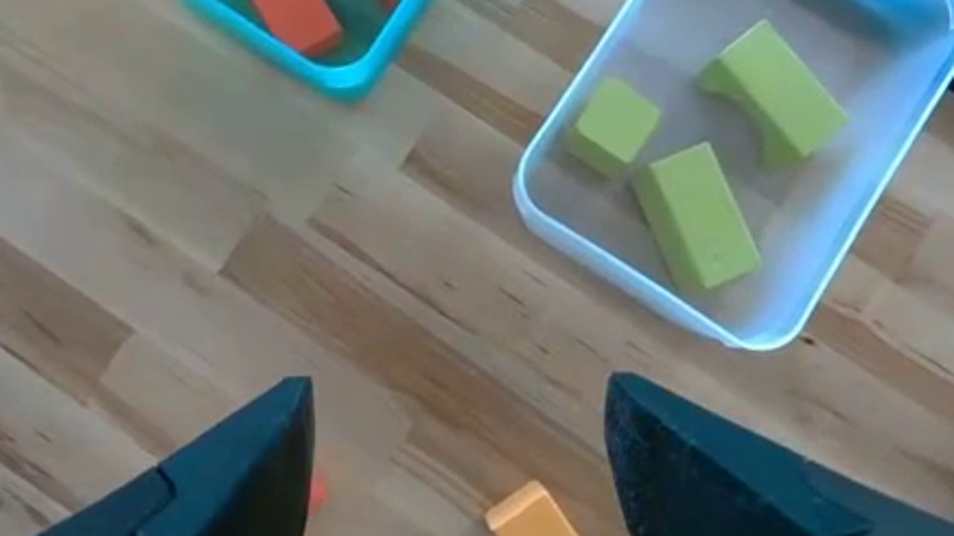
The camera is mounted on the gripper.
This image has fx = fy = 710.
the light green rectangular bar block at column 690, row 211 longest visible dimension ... 60 mm
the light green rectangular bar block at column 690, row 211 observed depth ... 312 mm
